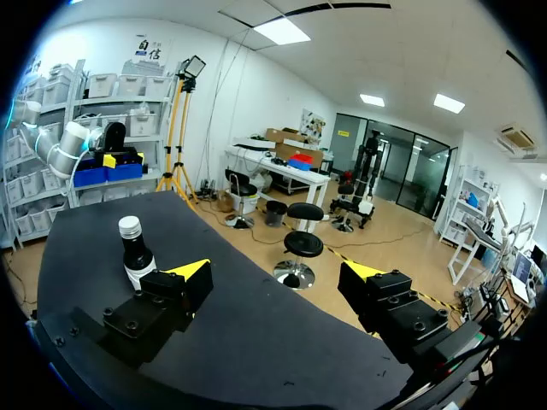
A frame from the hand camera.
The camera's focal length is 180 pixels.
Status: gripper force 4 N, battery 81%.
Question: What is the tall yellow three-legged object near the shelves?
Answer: A tripod with a light

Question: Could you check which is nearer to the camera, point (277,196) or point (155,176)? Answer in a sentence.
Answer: In the depth comparison of point (277,196) and point (155,176), the closer one is point (155,176).

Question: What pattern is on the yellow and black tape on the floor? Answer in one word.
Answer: Striped

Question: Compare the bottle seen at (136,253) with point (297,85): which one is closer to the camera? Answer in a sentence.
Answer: Looking at the bottle seen at (136,253) and point (297,85), the camera sits closer to the bottle seen at (136,253).

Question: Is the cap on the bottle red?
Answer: No, the cap is white.

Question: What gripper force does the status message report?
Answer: The status message reports a gripper force of 4 N.

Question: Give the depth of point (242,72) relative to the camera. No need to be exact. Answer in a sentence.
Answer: Seen from the camera, point (242,72) lies at a depth of 2.4 metres.

